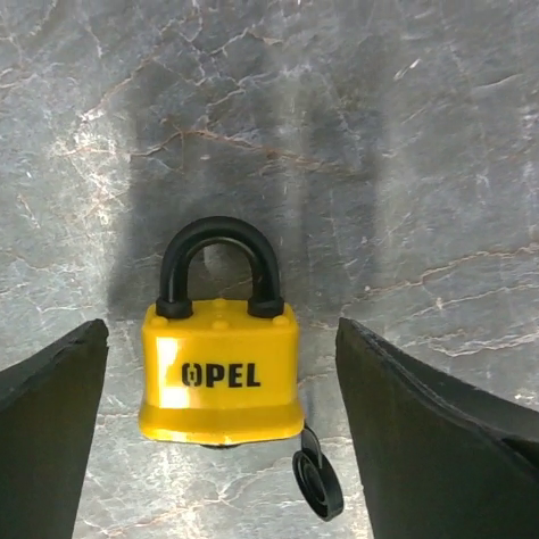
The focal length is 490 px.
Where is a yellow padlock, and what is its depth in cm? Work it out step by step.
Pixel: (222, 400)
Opposite edges: (221, 216), (221, 445)
Size in pixels = 445 - 216 = 229 px
Real size ≈ 6.4 cm
Distance = focal length · real size / size in pixels = 490 · 6.4 / 229 = 13.7 cm
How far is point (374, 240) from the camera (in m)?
0.146
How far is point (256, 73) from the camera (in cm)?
12.9
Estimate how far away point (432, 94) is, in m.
0.129
